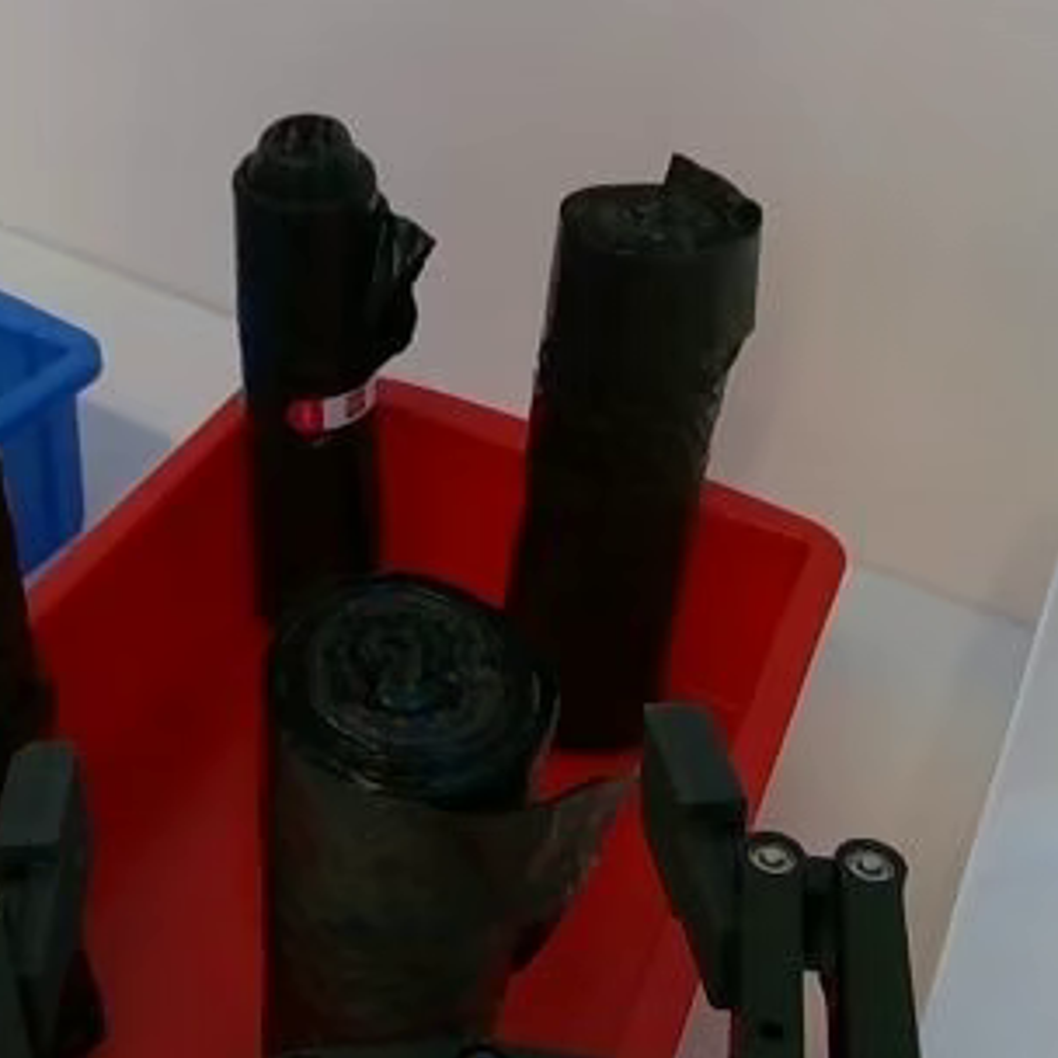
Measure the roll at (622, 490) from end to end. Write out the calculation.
Physical span ≈ 16.4 cm
Edges: (583, 745), (674, 157)
Span in the image = √((674 - 583)² + (745 - 157)²) = 595 px
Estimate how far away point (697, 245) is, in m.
0.307
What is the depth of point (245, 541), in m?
0.417
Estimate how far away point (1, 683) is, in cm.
24.4
